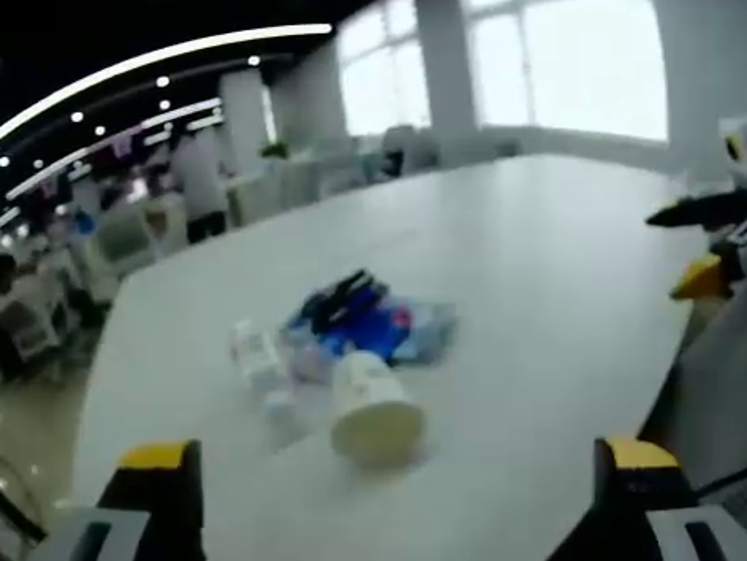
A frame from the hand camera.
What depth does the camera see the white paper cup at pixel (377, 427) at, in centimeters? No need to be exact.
24 centimeters.
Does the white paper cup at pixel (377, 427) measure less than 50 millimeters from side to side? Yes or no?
No.
